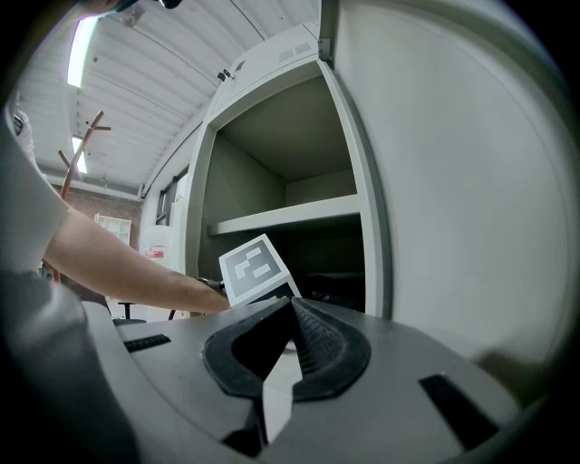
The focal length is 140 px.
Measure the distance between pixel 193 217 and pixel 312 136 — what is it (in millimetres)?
330

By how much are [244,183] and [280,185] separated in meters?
0.215

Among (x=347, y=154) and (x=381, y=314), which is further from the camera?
(x=347, y=154)

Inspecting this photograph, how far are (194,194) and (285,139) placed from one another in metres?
0.261

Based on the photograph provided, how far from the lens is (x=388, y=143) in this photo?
71 mm

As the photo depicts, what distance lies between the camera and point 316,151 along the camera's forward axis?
0.376 metres

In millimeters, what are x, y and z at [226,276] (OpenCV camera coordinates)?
(-68, 48, 132)

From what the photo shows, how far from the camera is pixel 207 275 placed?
0.223 meters

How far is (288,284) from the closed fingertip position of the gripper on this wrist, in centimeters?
2.1

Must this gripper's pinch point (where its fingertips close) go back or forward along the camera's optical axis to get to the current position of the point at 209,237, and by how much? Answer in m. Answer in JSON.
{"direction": "forward", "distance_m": 0.135}

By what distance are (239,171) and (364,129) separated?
0.328m

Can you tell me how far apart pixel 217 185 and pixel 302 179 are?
370 millimetres

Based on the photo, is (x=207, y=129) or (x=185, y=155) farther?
(x=185, y=155)

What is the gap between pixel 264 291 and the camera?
120 mm

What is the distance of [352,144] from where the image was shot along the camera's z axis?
0.089 meters

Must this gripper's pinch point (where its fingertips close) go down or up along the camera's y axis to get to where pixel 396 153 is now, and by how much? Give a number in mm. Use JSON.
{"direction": "up", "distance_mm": 101}

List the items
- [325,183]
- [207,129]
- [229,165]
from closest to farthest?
1. [207,129]
2. [229,165]
3. [325,183]

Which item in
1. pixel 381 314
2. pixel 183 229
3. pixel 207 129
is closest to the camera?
pixel 381 314

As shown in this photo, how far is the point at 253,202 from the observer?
1.276 ft

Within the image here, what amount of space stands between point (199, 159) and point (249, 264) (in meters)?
0.224

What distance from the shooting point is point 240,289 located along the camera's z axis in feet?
0.398

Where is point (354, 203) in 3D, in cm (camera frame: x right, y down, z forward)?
(6.8, -2.9, 13.7)

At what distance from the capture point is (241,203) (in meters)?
0.344

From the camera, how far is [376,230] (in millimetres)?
77

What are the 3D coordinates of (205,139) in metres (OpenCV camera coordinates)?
(-0.173, -0.185, 0.218)

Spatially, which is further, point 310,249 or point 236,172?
point 310,249

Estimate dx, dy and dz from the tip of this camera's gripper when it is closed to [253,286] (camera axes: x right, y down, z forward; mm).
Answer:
(-29, 0, 15)
